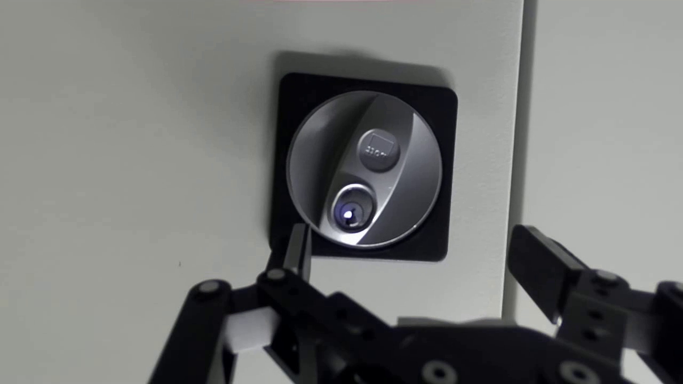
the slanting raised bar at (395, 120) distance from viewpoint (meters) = 0.169
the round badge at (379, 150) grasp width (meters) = 0.019
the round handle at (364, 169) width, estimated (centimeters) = 7.5
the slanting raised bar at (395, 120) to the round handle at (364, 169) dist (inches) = 1.1
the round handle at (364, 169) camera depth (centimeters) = 16.3
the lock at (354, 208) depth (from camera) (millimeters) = 163
